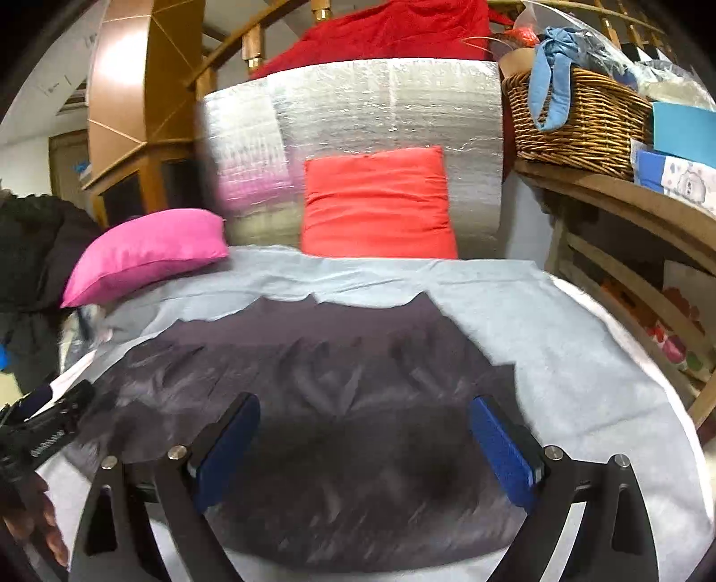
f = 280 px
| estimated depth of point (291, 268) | 528mm |
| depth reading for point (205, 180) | 776mm |
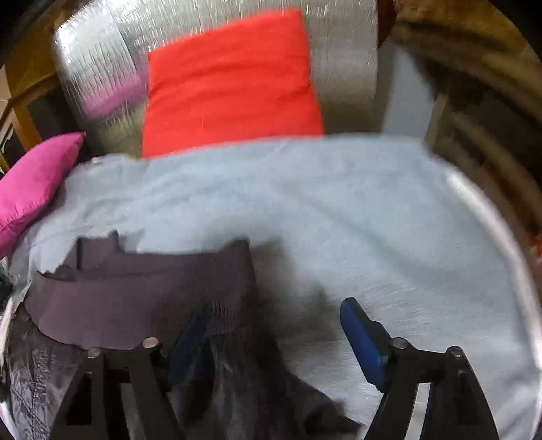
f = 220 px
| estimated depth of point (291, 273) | 173mm |
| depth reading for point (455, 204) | 201mm |
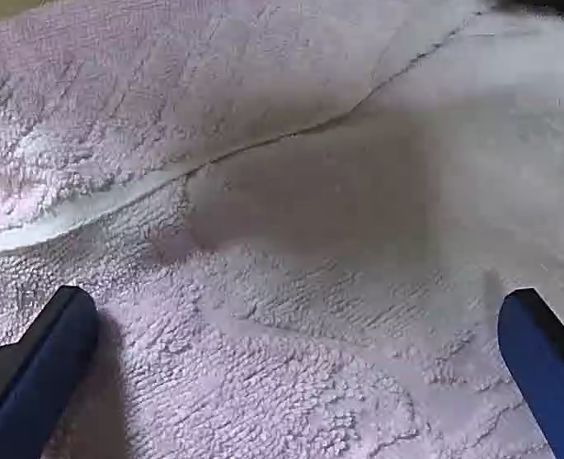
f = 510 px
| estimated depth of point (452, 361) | 123mm |
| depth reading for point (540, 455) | 108mm |
